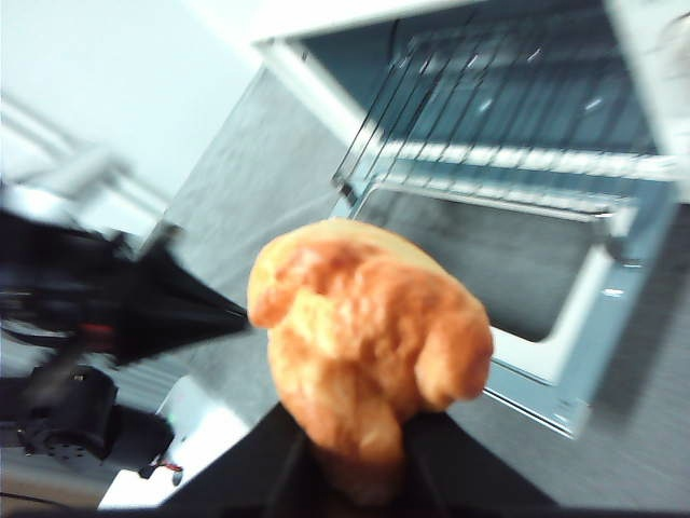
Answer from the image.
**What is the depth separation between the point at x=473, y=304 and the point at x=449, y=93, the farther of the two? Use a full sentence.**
The camera's distance to the point at x=449, y=93 is greater than its distance to the point at x=473, y=304 by 39.1 centimetres.

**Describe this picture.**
A dark gripper holds a lumpy, orange-brown, bread-like item near an open appliance with a wire rack that looks like a toaster oven, with another dark robotic gripper at the left.

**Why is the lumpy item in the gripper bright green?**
It isn't green; the lumpy item is orange-brown.

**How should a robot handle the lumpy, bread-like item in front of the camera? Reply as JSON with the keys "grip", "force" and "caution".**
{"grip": "hold it by its sides", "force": "gentle", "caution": "avoid squeezing, as it may be soft and could be crushed or torn"}

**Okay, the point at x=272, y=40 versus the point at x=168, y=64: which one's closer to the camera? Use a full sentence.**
For the point at x=272, y=40 versus the point at x=168, y=64, closer to the camera is the point at x=272, y=40.

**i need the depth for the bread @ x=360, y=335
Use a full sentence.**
The range from the camera to the bread @ x=360, y=335 is 8.3 centimetres.

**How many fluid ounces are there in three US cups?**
Three US cups hold 24 US fluid ounces.

